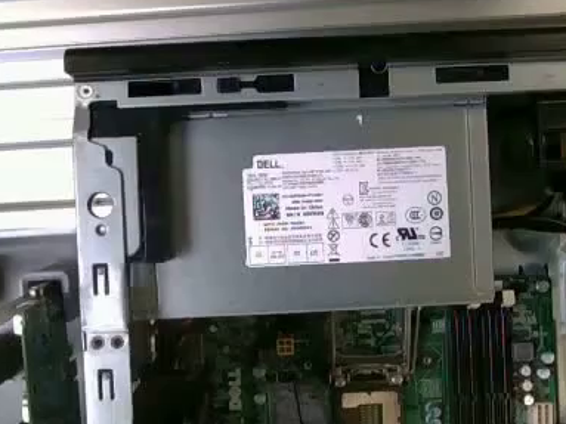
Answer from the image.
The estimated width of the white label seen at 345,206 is 42 millimeters.
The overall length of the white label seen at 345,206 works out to 77 millimeters.
